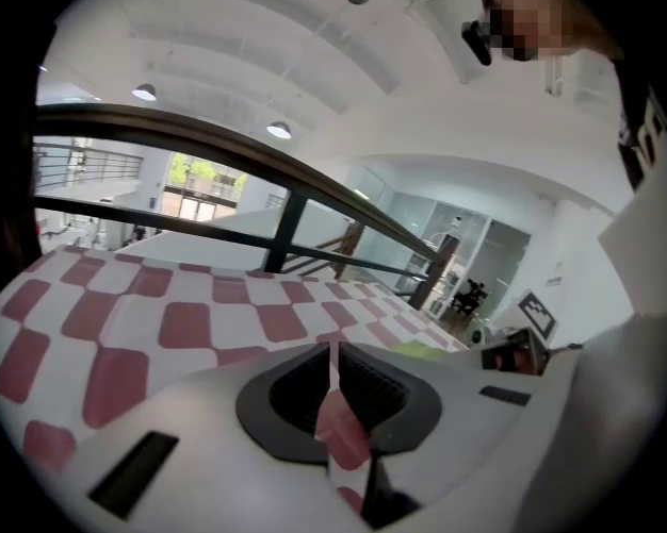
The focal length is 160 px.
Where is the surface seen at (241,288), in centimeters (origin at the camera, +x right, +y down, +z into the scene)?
(-17.1, 4.2, 27.4)

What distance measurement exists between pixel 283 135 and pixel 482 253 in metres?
5.120

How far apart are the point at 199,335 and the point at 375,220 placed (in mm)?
611

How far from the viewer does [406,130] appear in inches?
72.86

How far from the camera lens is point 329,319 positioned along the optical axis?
306 millimetres

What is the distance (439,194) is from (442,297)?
226.9 centimetres

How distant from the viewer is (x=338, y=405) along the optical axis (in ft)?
0.492

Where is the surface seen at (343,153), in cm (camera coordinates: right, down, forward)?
(21.2, -237.3, 297.2)

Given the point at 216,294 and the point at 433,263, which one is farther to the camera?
the point at 433,263

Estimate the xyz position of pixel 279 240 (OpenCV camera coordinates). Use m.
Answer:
(-0.153, -0.073, 0.441)

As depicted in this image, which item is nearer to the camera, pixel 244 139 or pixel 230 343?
pixel 230 343

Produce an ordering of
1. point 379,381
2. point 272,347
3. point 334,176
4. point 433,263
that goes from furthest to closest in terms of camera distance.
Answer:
point 334,176
point 433,263
point 272,347
point 379,381

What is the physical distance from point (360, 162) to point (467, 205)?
234.8cm

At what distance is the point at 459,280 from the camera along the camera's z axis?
9.501 ft

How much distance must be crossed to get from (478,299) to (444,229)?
2.115 metres

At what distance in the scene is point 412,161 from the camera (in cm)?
201.7

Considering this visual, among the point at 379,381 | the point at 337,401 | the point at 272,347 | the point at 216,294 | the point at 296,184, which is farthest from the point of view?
the point at 296,184

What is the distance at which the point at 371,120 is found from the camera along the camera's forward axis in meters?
2.385

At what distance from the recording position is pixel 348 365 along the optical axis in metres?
0.090

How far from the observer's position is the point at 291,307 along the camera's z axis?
11.45 inches

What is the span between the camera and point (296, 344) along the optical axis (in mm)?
215

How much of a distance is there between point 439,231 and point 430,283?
2.507 metres
